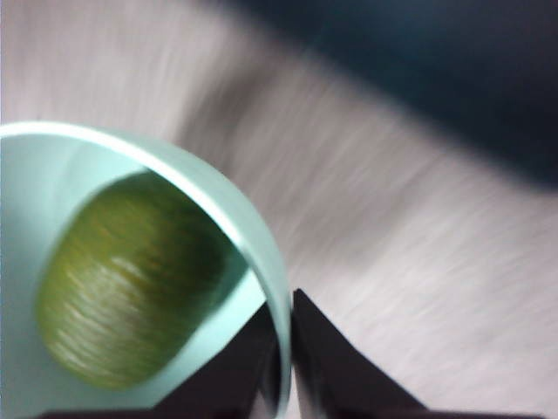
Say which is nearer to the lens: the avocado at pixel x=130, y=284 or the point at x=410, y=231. the avocado at pixel x=130, y=284
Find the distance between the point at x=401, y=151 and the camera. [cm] 18 centimeters
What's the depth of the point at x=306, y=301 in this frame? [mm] 112 millimeters
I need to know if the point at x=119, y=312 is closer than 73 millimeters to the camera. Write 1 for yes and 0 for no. 0
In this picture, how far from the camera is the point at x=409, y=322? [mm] 201 millimeters
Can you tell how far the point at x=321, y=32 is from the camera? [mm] 174 millimeters
